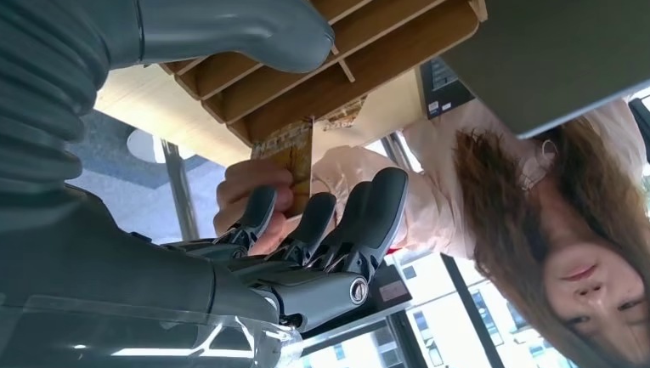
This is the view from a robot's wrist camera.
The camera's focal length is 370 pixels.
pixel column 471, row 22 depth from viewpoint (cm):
26
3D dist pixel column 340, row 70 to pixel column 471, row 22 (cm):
10
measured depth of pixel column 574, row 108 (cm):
25
